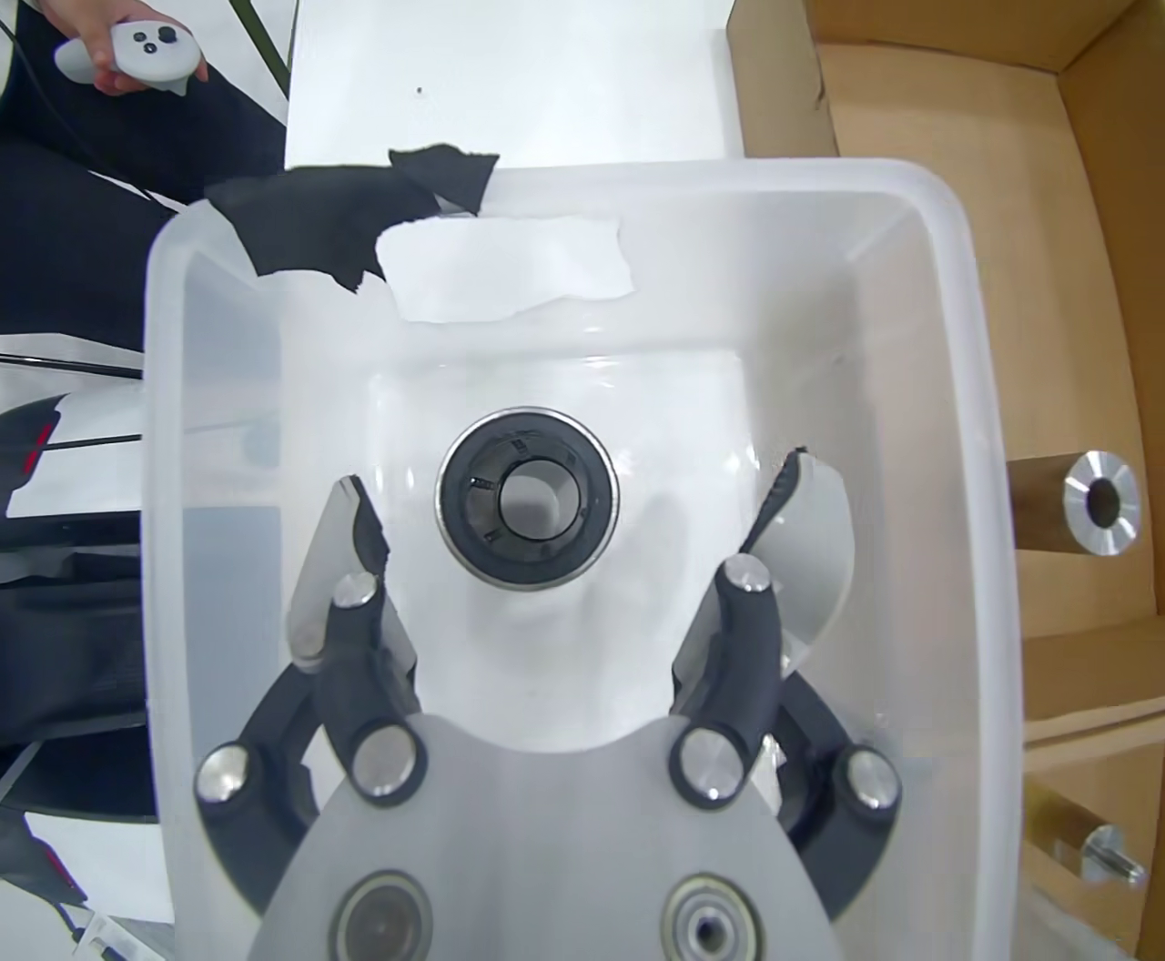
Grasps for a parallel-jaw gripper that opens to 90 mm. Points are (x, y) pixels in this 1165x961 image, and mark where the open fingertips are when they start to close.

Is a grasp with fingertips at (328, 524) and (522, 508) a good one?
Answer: No

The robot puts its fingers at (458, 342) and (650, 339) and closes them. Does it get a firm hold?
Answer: No

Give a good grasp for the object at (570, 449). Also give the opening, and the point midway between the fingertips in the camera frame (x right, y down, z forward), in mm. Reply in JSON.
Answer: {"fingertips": [[527, 611], [541, 393]], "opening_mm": 74, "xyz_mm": [-12, 13, 148]}

